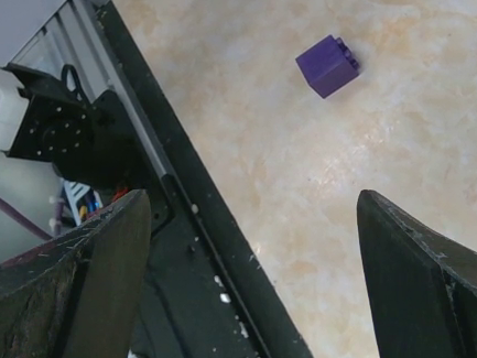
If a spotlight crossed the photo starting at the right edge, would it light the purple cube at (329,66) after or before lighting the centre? before
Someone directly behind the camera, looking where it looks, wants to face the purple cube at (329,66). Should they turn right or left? right
